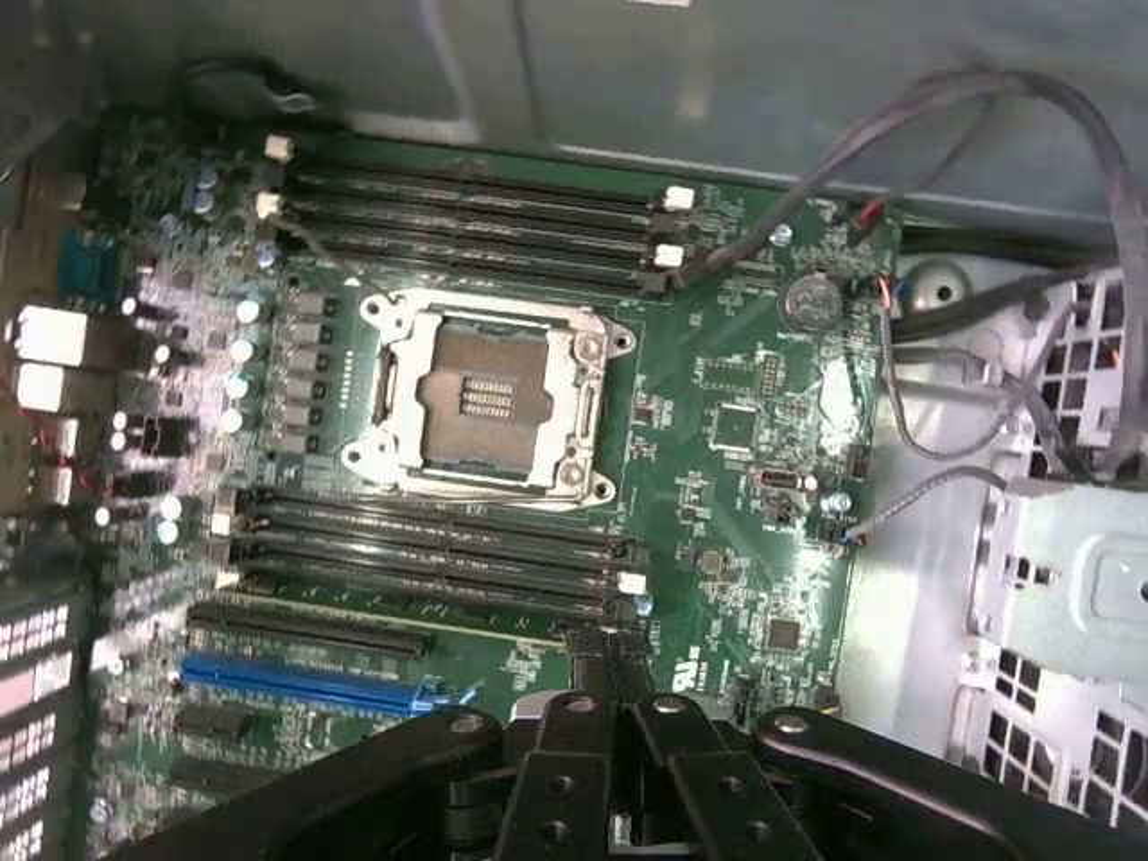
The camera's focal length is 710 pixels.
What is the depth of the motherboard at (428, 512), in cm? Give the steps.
Actual size ≈ 29.9 cm
Edges: (46, 479), (848, 550)
Size in pixels = √((848 − 46)² + (550 − 479)²) = 805 px
Depth = focal length × actual size ÷ size in pixels = 710 × 29.9 ÷ 805 = 26.4 cm
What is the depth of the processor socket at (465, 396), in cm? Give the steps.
Actual size ≈ 8.4 cm
Edges: (376, 386), (599, 412)
Size in pixels = √((599 − 376)² + (412 − 386)²) = 225 px
Depth = focal length × actual size ÷ size in pixels = 710 × 8.4 ÷ 225 = 26.5 cm
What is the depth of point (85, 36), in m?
0.221
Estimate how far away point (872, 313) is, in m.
0.261
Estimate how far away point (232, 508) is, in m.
0.254
